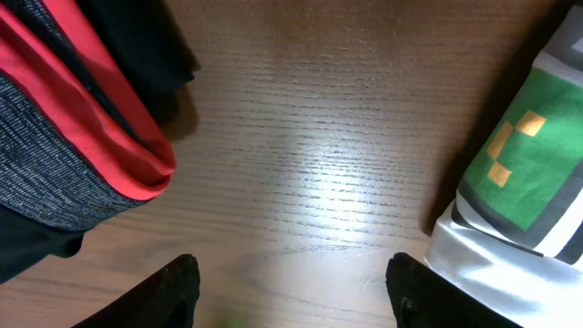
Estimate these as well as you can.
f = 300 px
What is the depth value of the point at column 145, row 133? 14 cm
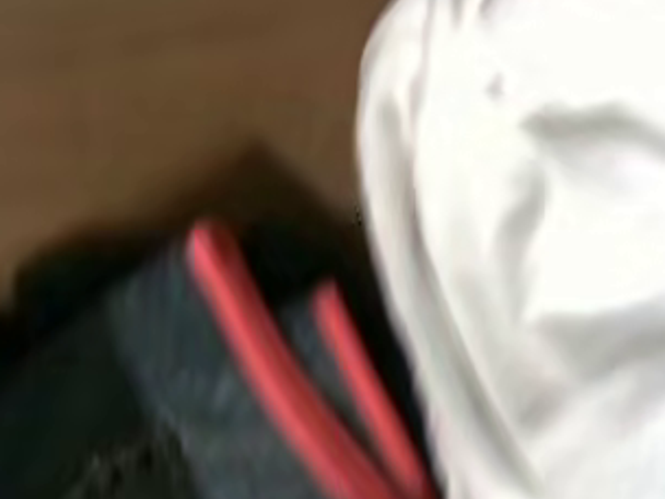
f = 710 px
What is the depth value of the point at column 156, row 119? 34 cm
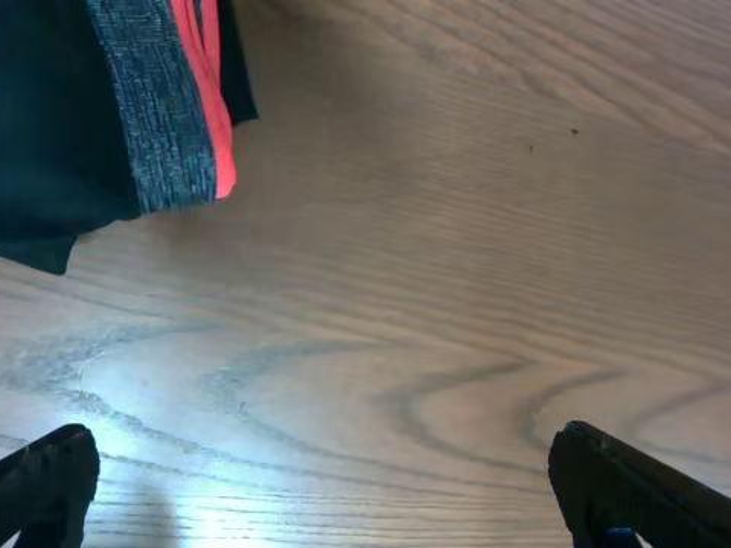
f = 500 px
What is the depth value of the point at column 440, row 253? 32 cm
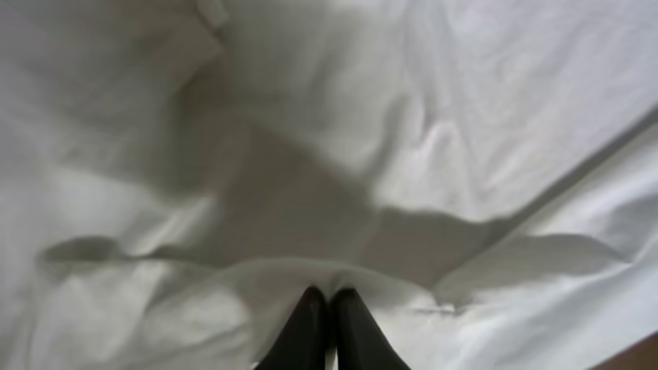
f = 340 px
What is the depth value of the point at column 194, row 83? 16 cm
